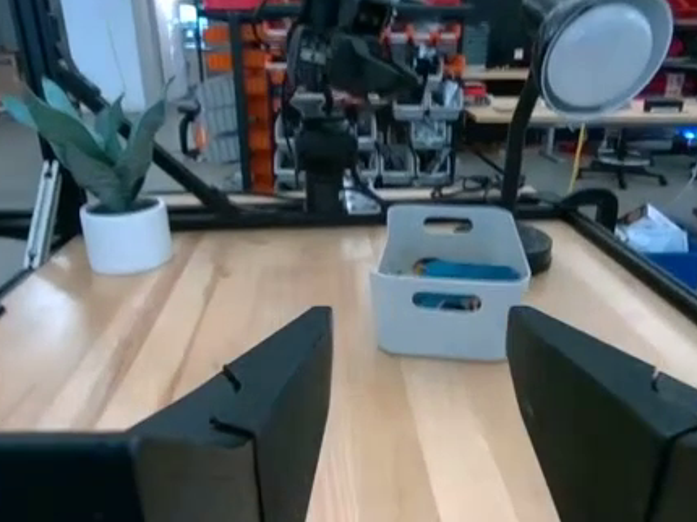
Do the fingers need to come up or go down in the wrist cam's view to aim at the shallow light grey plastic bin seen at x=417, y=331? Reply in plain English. Down, in the image.
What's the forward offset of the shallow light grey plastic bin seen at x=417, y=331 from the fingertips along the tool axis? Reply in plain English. 11.8 inches ahead.
